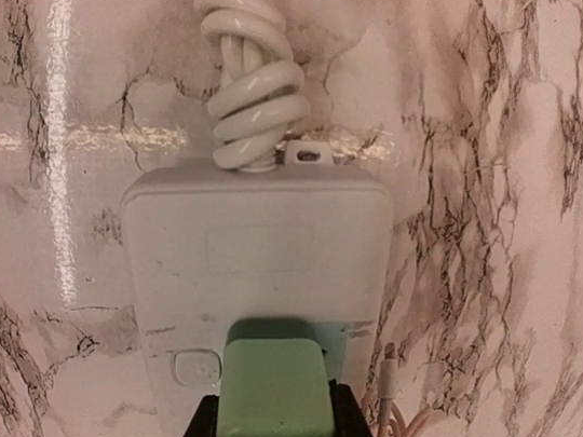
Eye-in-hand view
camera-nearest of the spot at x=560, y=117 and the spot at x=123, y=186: spot at x=123, y=186
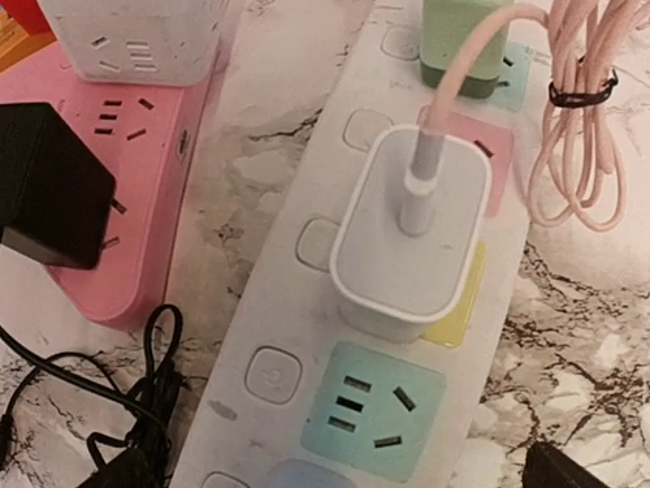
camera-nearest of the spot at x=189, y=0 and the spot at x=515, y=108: spot at x=189, y=0
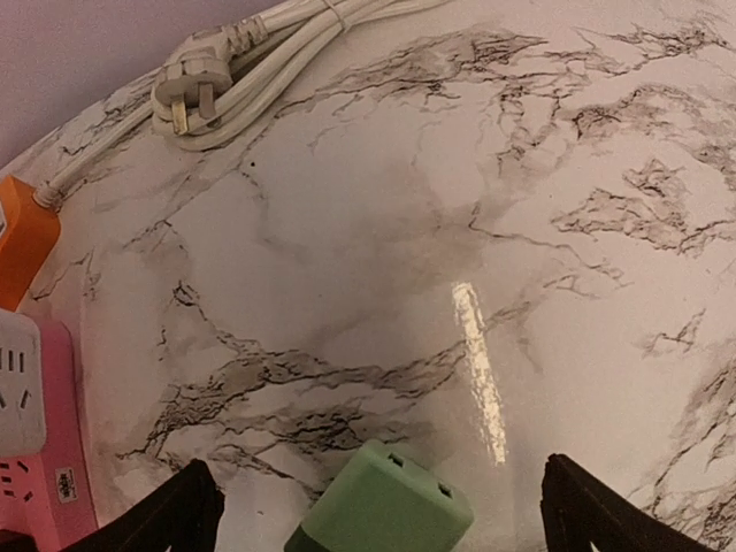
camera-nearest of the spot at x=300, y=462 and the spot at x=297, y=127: spot at x=300, y=462
